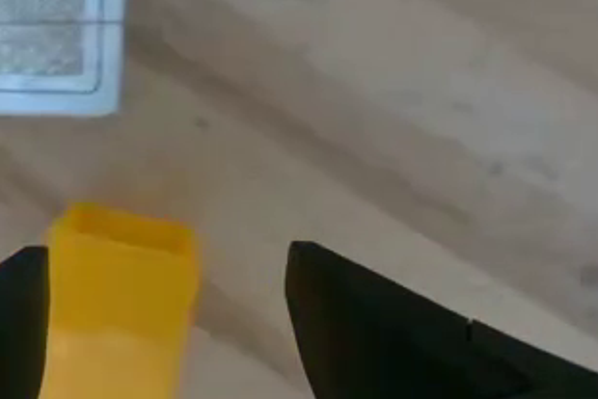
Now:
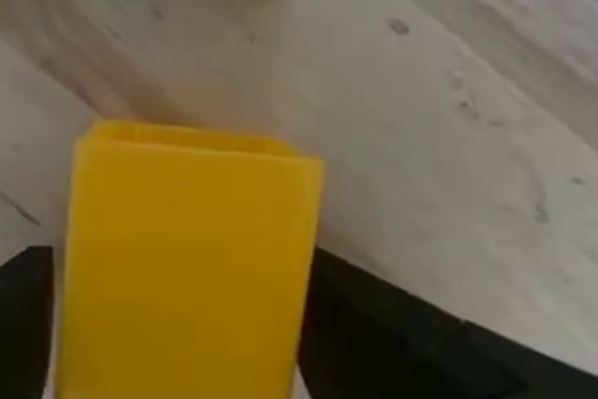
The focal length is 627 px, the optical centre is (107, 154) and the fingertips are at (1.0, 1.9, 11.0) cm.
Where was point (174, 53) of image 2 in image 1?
[52, 159]
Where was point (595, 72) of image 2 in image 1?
[341, 136]
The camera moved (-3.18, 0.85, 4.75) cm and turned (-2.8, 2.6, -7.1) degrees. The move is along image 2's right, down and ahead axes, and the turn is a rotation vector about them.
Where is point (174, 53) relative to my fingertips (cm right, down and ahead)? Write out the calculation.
Match in image 1: (52, 159)
Lens distortion: small
Without the rotation = (52, 159) rotated by (2.8, -2.6, 7.1) degrees = (25, 120)
Shift in x = 25 − 174 = -149 px
Pixels from centre = 25 − 107 = -82 px
Depth = (focal length × move right − pixels from centre × move ahead) ÷ shift = (627 × (-3.18) − (-82) × 4.75) ÷ (-149) = (-1993.86 − (-389.5)) ÷ (-149) = -1604.36 ÷ (-149) = 10.8 cm
Right of the camera = (x − centre x) × depth ÷ focal length = (174 − 107) × 10.8 ÷ 627 = 1.2 cm
Down from the camera = (y − centre y) × depth ÷ focal length = (53 − 154) × 10.8 ÷ 627 = -1.7 cm
Offset = (right, down, depth) − fingertips = (1.2, -1.7, 10.8) − (1.0, 1.9, 11.0) = (0.2, -3.6, -0.2) cm
Would closing now pinch that exact spot? no
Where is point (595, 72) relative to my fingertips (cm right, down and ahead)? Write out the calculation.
Match in image 1: (341, 136)
Lens distortion: small
Without the rotation = (341, 136) rotated by (2.8, -2.6, 7.1) degrees = (312, 133)
Shift in x = 312 − 595 = -283 px
Pixels from centre = 312 − 107 = 205 px
Depth = (focal length × move right − pixels from centre × move ahead) ÷ shift = (627 × (-3.18) − 205 × 4.75) ÷ (-283) = (-1993.86 − 973.75) ÷ (-283) = -2967.61 ÷ (-283) = 10.5 cm
Right of the camera = (x − centre x) × depth ÷ focal length = (595 − 107) × 10.5 ÷ 627 = 8.2 cm
Down from the camera = (y − centre y) × depth ÷ focal length = (72 − 154) × 10.5 ÷ 627 = -1.4 cm
Offset = (right, down, depth) − fingertips = (8.2, -1.4, 10.5) − (1.0, 1.9, 11.0) = (7.2, -3.3, -0.5) cm
Would closing now pinch that exact spot? no
